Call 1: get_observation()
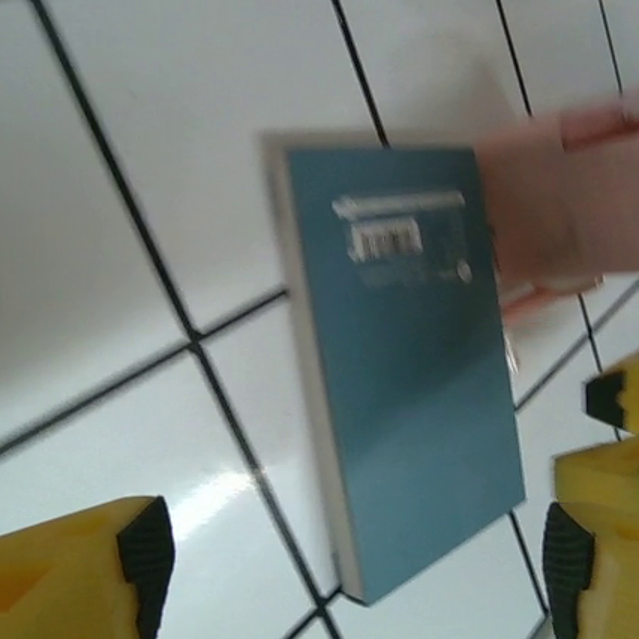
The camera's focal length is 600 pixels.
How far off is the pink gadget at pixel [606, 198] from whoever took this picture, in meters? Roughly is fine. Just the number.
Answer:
0.21
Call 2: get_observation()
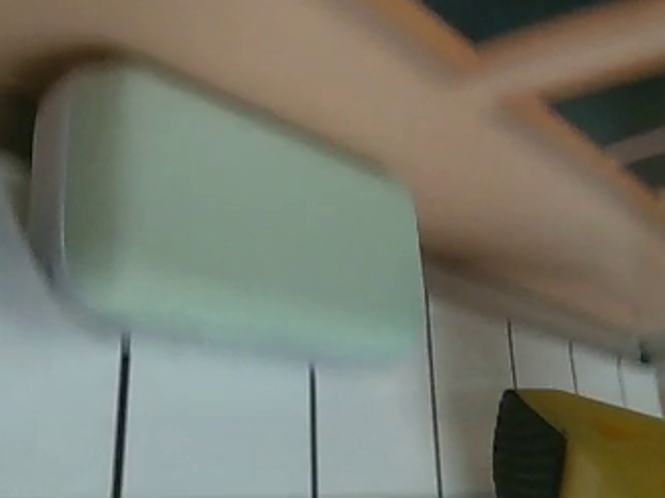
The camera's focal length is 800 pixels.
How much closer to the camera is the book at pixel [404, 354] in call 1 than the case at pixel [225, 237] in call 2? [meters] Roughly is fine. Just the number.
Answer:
0.03
